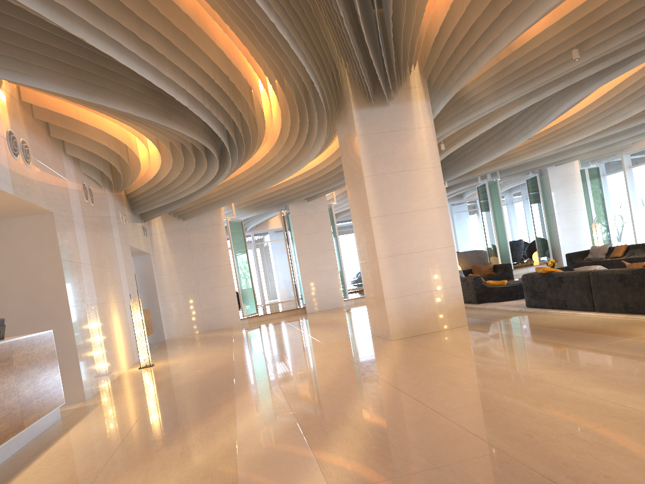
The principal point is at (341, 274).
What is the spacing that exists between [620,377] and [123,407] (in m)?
5.34

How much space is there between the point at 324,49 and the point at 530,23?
2.38m

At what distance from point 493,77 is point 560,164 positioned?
11.6 meters

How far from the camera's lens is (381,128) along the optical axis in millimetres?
8464

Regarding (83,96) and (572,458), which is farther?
(83,96)

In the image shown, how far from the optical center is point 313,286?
17.9 meters

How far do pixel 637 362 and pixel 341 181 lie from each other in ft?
37.3

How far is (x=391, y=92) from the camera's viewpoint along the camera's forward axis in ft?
27.9

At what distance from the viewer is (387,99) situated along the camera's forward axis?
26.7 feet

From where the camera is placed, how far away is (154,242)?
17.2 meters

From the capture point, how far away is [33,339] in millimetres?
6049

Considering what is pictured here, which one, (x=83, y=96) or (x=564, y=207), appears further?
(x=564, y=207)

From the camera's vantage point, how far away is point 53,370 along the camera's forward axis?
6.52 m

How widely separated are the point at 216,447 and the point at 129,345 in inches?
302

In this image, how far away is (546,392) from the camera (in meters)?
4.22

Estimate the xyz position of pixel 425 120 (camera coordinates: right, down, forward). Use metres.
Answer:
(1.29, -2.36, 8.60)

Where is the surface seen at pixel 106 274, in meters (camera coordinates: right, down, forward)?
(-4.29, 0.00, 10.16)

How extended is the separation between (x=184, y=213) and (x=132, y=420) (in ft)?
39.5

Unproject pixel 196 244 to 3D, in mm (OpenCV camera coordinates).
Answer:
(-4559, -940, 17485)

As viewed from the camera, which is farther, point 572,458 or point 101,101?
point 101,101

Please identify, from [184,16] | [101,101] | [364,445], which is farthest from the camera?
[101,101]

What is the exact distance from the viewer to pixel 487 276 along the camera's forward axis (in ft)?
51.4

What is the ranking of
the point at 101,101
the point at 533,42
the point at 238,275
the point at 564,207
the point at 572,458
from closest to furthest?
the point at 572,458, the point at 101,101, the point at 533,42, the point at 238,275, the point at 564,207
